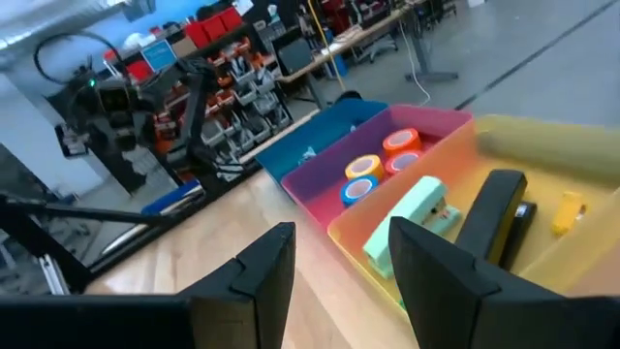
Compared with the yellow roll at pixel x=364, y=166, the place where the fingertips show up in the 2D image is lower.
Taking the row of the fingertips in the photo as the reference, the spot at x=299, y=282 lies below it.
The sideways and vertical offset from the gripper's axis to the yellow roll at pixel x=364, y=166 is 0.077m right and 0.109m down.
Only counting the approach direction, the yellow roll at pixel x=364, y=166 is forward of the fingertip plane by 0.390m.
